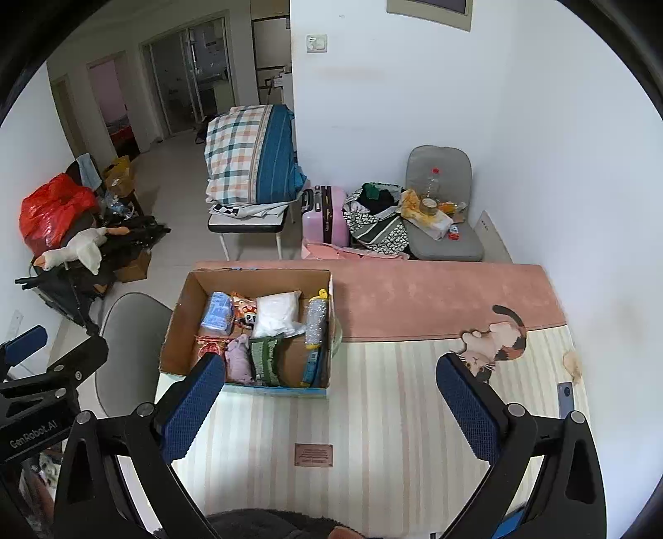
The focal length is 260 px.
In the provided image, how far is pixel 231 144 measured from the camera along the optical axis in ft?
3.636

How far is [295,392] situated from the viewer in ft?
1.362

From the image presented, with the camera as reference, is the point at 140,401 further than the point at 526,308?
No

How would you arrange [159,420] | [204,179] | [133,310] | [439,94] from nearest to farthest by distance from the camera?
[159,420] < [133,310] < [439,94] < [204,179]

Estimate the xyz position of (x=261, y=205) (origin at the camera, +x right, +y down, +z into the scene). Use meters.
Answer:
(-0.346, -0.382, 1.227)

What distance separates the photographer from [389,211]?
125.3 centimetres

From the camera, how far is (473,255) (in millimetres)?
1119

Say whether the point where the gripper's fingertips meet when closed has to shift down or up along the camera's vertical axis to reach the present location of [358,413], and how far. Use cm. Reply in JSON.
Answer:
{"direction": "down", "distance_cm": 22.9}

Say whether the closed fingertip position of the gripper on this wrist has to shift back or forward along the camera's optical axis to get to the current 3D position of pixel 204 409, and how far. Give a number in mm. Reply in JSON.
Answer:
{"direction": "back", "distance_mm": 43}

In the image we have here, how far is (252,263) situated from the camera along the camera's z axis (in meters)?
0.696

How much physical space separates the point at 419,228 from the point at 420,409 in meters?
0.939

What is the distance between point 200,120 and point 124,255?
123.35 inches

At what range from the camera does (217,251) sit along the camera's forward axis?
1.701m

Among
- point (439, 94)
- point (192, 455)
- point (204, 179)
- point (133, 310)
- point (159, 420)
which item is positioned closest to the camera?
point (159, 420)

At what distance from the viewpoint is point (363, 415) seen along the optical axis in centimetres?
46.4

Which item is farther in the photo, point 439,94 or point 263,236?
point 263,236

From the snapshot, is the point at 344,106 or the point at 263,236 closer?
the point at 344,106

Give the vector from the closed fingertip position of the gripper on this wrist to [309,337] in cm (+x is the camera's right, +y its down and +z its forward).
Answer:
(-4.0, 7.2, 35.6)

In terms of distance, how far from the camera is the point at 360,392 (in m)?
0.493

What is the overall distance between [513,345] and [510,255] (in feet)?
1.889

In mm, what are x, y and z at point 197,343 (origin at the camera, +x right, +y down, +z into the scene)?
(-315, 147, 538)

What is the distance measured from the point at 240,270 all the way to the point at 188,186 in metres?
2.367

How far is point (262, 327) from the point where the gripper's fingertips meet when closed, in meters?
0.425

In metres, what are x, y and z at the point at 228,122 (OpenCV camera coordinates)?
(-0.545, -0.855, 1.109)

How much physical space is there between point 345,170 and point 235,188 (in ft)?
1.902

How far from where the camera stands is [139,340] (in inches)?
19.95

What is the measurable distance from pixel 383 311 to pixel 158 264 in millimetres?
1778
